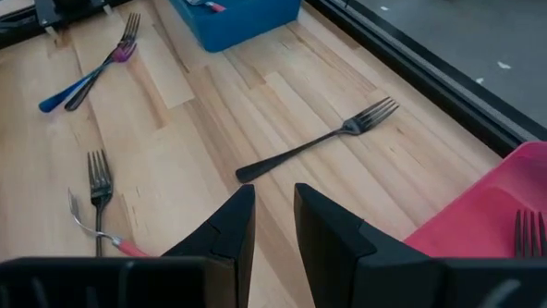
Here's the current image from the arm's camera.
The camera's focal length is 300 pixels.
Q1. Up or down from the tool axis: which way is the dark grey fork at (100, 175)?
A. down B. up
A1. A

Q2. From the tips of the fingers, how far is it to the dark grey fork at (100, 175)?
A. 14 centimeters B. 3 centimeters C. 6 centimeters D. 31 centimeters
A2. D

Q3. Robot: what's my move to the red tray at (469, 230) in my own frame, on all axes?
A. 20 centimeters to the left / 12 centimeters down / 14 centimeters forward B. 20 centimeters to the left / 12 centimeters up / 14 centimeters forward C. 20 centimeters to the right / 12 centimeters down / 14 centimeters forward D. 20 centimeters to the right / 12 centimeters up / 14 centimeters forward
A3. C

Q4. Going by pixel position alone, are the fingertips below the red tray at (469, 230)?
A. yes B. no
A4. B

